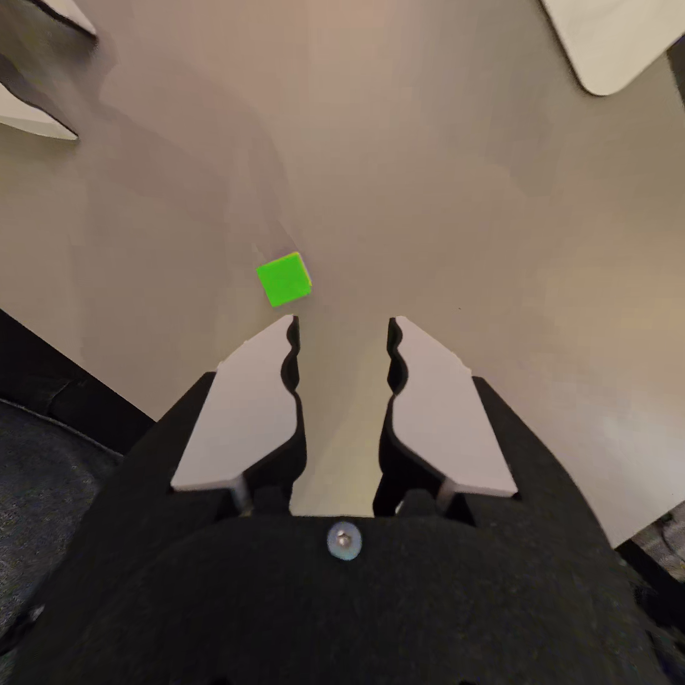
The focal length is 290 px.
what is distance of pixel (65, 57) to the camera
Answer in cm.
20.9 centimeters.

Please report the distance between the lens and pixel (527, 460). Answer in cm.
6.7 centimeters.

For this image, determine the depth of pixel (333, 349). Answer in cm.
29.4 centimeters.

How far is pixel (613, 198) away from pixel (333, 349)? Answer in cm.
30.8 centimeters.

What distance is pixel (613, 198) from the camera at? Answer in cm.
27.8 centimeters.

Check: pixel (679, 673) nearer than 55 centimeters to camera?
Nope.

